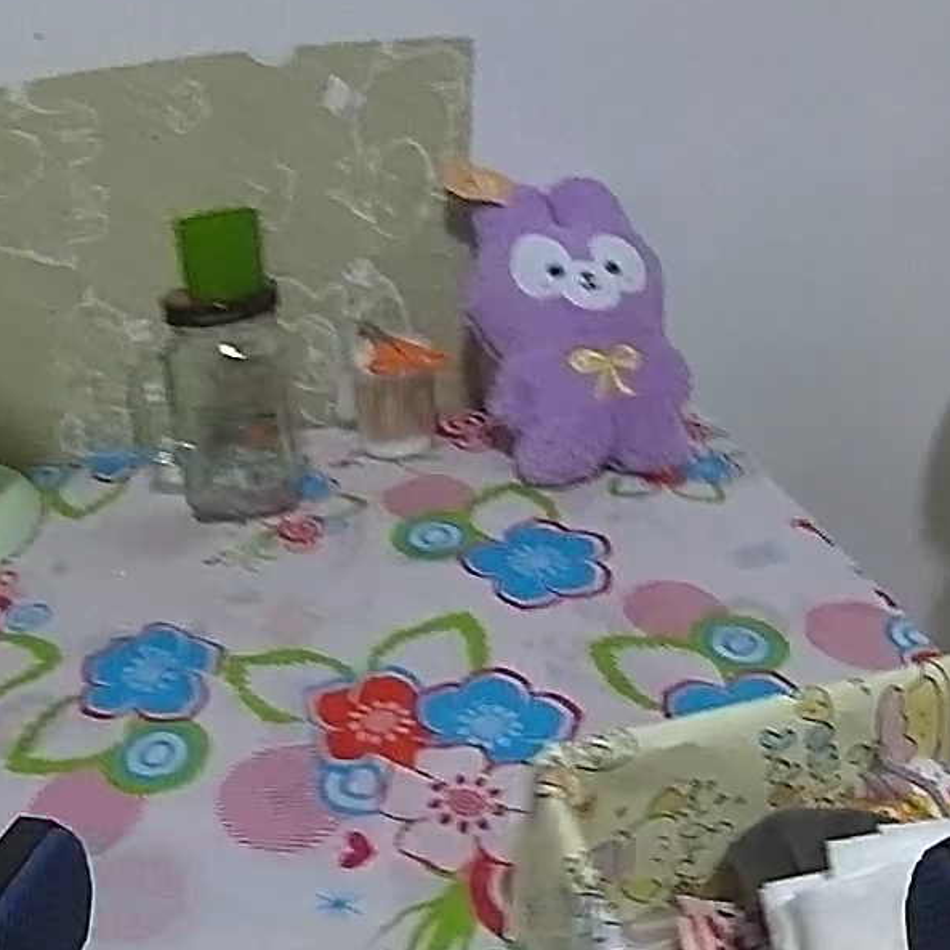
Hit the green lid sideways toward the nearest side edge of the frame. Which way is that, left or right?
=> left
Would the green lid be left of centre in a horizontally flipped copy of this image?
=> no
